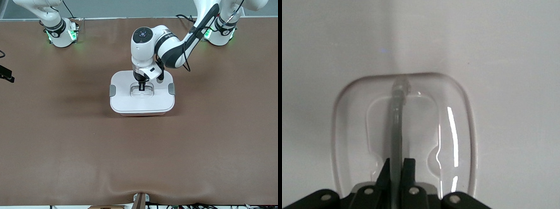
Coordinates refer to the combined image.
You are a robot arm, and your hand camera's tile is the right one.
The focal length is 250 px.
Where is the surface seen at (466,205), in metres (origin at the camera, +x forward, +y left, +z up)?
(0.109, -0.020, -0.044)

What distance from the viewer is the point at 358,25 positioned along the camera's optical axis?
0.142m

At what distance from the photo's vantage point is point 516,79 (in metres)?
0.161

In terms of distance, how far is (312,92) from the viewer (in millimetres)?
150

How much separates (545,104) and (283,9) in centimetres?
17.5

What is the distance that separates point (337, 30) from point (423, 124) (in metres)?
0.079

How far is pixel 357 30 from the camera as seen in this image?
0.143m

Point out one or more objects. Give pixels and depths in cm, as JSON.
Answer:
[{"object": "handle", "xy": [397, 118], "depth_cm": 15.6}]

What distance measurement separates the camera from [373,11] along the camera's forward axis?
14.0 centimetres

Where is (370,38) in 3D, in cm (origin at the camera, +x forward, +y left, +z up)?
(14.5, 3.0, 4.0)

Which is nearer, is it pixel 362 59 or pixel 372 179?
pixel 362 59

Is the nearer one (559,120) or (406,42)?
(406,42)

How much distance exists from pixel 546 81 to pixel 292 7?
0.165 meters

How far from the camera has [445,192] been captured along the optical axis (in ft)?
0.572

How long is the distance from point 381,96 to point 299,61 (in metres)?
0.054

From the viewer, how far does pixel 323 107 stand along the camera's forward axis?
6.06 inches

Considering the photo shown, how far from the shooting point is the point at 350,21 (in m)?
0.141
